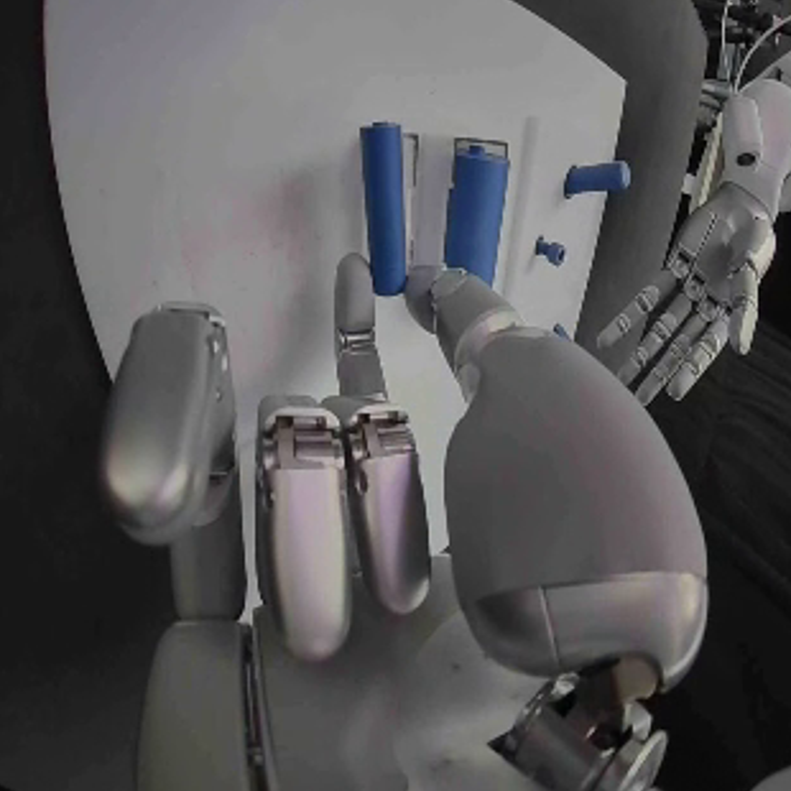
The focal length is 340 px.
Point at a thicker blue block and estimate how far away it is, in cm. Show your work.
Position in the image: (478, 210)
Endpoints: (446, 208), (502, 214)
Apparent size = √((502 - 446)² + (214 - 208)²) = 56 px
Real size ≈ 2.6 cm
Distance from the camera = focal length · real size / apparent size = 340 · 2.6 / 56 = 15.8 cm
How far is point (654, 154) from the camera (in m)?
0.379
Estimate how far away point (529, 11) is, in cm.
15.6
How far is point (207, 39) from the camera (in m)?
0.077
